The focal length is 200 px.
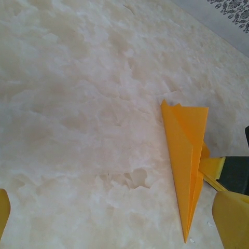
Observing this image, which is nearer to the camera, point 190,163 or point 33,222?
point 33,222

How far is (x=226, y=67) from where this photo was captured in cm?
57.0

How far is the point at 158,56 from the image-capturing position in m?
0.394

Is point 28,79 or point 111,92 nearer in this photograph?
point 28,79

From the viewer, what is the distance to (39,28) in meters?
0.255

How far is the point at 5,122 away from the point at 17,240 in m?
0.112

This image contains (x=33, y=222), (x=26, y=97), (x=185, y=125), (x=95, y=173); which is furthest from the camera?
(x=185, y=125)

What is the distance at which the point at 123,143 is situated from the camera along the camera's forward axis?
28.1 centimetres

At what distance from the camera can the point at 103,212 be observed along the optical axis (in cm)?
23.2

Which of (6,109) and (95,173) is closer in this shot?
(6,109)

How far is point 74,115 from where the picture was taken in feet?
0.813

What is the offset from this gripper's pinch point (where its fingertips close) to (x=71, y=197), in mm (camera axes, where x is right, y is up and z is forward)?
(-51, -44, 123)

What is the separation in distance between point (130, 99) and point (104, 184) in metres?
0.136

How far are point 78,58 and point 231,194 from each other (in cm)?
24.9

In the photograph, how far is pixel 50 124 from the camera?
0.226 metres

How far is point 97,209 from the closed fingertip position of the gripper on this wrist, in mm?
152

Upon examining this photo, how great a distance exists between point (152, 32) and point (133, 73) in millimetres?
131

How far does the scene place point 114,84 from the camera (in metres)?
0.305

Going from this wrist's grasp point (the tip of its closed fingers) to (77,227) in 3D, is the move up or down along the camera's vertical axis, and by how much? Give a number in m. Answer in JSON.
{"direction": "down", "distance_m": 0.074}

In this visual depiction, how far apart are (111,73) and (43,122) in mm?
134

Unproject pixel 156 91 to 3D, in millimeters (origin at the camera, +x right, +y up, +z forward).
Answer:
(54, 58, 358)

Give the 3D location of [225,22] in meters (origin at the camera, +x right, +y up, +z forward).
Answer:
(0.289, 0.293, 0.607)

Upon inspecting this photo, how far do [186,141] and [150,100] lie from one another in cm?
8.9

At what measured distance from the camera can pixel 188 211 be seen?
29.3 centimetres

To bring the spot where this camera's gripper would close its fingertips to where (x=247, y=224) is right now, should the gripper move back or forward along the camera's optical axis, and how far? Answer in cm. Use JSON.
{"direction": "back", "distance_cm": 1.7}

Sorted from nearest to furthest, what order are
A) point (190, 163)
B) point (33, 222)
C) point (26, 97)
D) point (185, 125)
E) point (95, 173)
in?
point (33, 222) < point (26, 97) < point (95, 173) < point (190, 163) < point (185, 125)

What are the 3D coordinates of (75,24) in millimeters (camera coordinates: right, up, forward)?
(-72, 146, 294)
